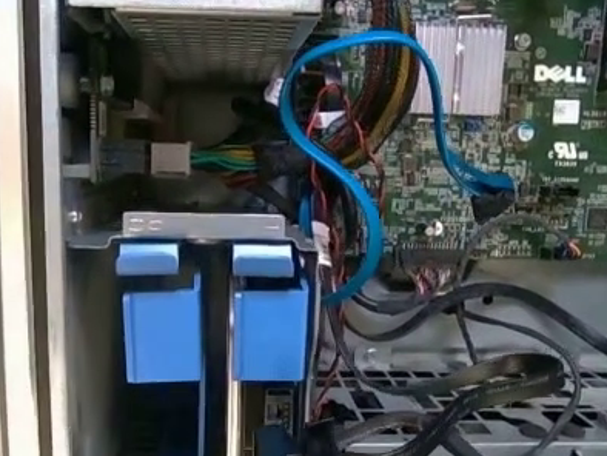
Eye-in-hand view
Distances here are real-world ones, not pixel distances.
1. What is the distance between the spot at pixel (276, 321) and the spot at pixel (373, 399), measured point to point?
12.8 centimetres
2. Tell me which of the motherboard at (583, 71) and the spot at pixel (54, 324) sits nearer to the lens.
the spot at pixel (54, 324)
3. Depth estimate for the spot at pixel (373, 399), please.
28.0 centimetres
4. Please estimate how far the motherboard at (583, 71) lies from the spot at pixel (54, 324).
28.0 centimetres
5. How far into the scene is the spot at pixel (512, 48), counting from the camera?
31.1 centimetres
